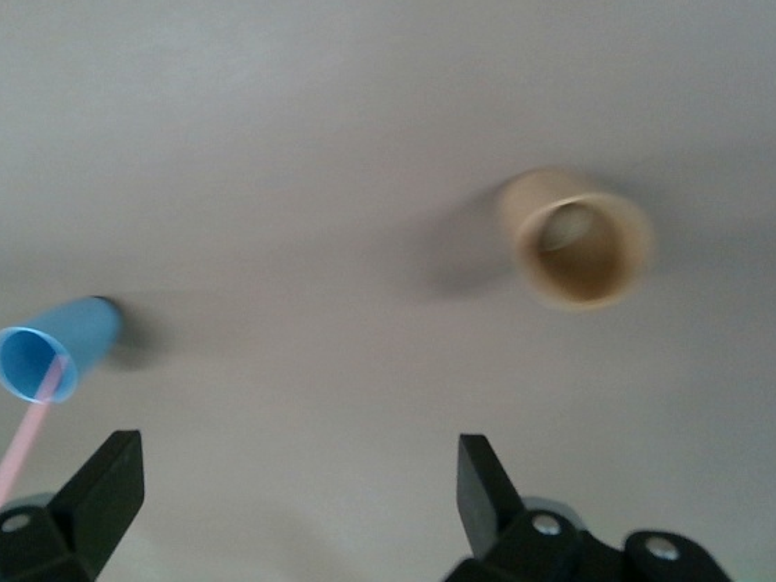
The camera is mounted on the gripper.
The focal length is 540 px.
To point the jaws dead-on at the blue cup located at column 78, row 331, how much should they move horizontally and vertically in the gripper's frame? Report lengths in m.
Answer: 0.239 m left, 0.058 m down.
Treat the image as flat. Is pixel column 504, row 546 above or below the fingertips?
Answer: Below.
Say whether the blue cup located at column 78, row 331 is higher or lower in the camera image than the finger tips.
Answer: Higher.
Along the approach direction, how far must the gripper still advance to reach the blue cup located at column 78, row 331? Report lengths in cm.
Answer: About 34.8 cm.
